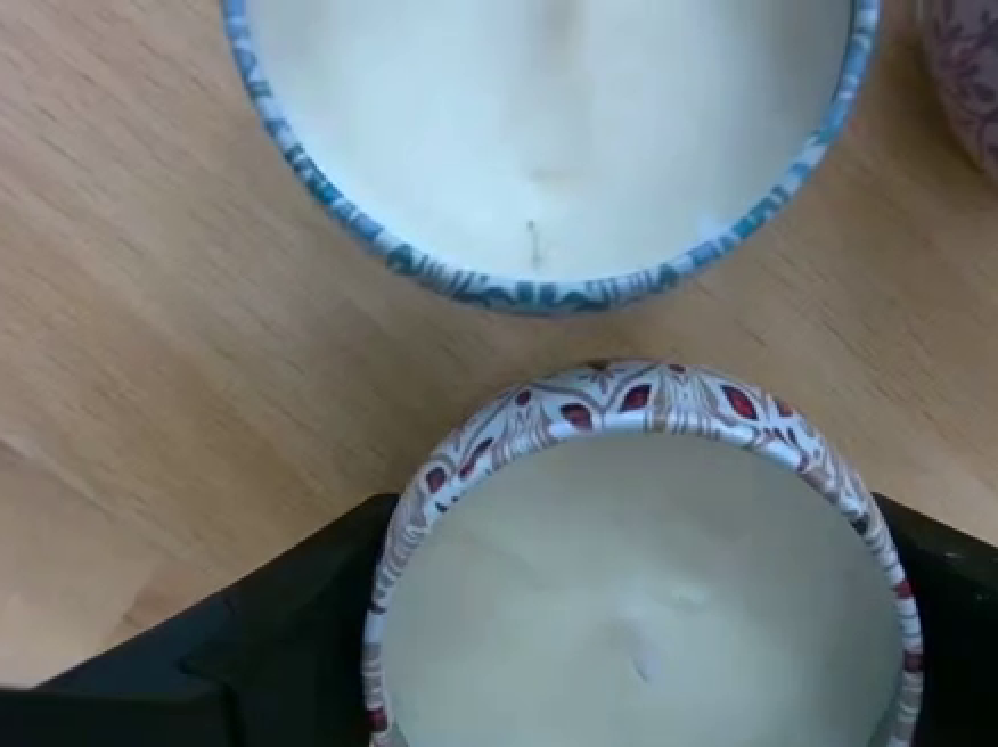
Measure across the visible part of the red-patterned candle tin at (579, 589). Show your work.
Physical span: about 5.9 cm
Opposite edges: (374, 589), (910, 589)
Span in the image = 910 - 374 = 536 px
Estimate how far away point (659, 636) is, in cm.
9.4
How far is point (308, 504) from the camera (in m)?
0.112
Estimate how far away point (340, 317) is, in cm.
10.6
